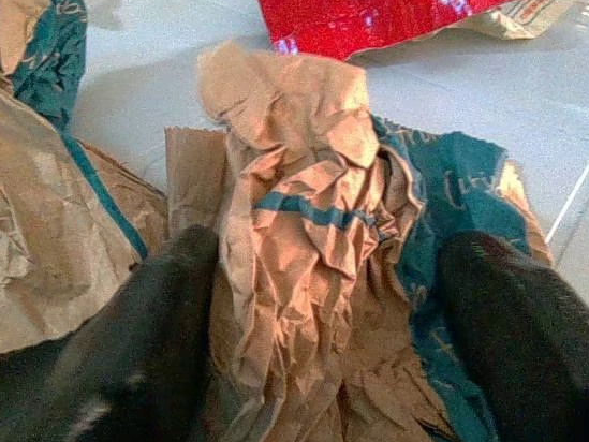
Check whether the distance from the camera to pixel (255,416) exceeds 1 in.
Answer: yes
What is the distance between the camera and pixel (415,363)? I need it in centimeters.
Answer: 8.7
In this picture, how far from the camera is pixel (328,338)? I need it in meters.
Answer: 0.081
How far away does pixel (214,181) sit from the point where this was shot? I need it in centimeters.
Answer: 11.0
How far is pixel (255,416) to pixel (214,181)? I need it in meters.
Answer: 0.057
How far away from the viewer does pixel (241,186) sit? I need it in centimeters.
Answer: 8.8
